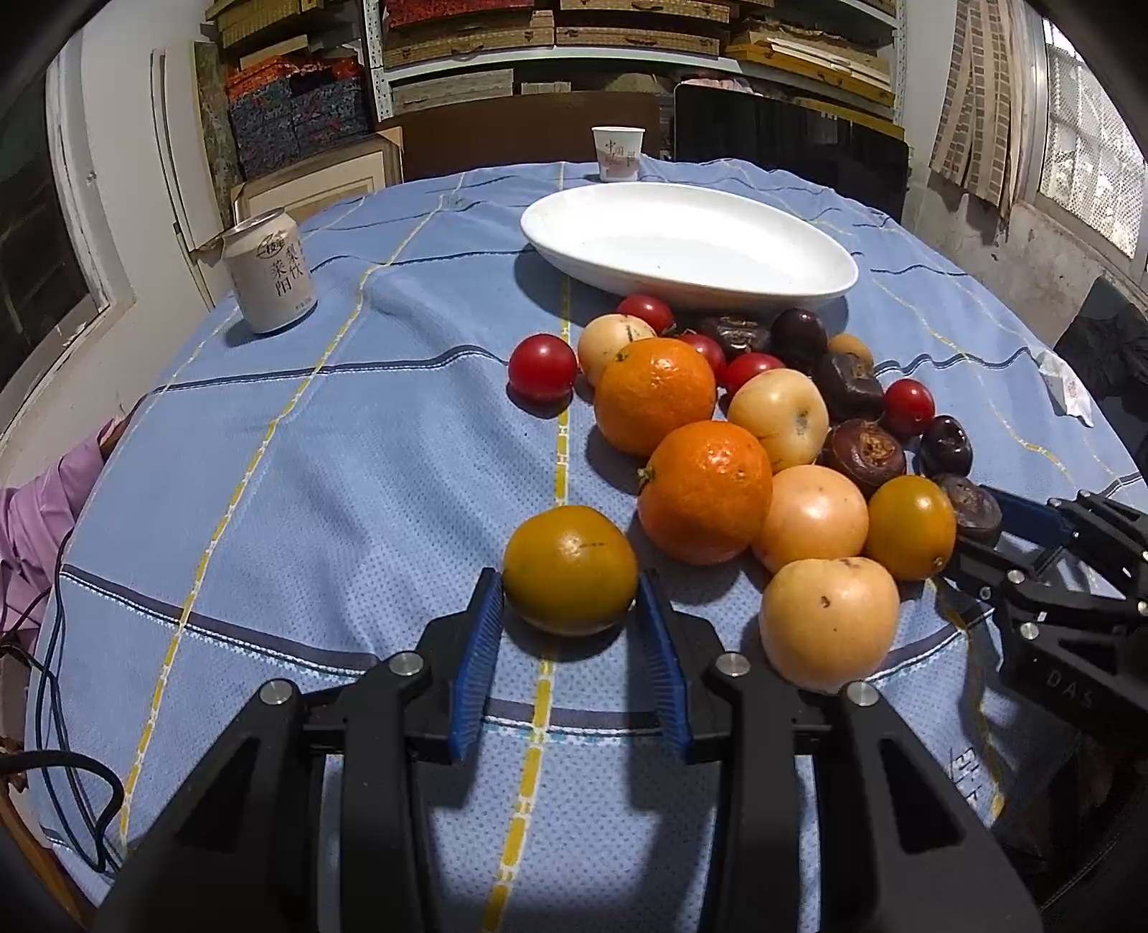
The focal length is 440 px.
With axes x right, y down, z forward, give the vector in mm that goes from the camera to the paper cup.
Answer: (70, -441, 468)
